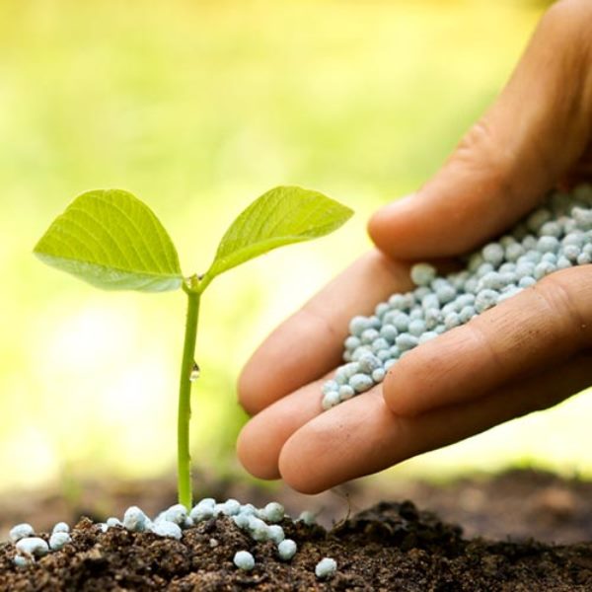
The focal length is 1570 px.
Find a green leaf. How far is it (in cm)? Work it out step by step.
Position in the image: (112, 243)
Edges: (51, 225), (178, 264)
Apparent span = √((178 − 51)² + (264 − 225)²) = 133 px
True span ≈ 3.1 cm
Depth = focal length × true span ÷ apparent span = 1570 × 3.1 ÷ 133 = 36.6 cm
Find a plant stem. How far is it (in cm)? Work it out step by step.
Position in the image: (186, 402)
Edges: (183, 504), (190, 287)
Apparent span = √((190 − 183)² + (504 − 287)²) = 217 px
True span ≈ 5.2 cm
Depth = focal length × true span ÷ apparent span = 1570 × 5.2 ÷ 217 = 37.6 cm
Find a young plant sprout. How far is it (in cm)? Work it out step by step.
Position in the image: (153, 260)
Edges: (43, 260), (351, 213)
Apparent span = √((351 − 43)² + (260 − 213)²) = 312 px
True span ≈ 7.4 cm
Depth = focal length × true span ÷ apparent span = 1570 × 7.4 ÷ 312 = 37.2 cm
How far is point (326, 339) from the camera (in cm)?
44.2
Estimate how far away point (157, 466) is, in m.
0.56
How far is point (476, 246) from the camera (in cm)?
46.0
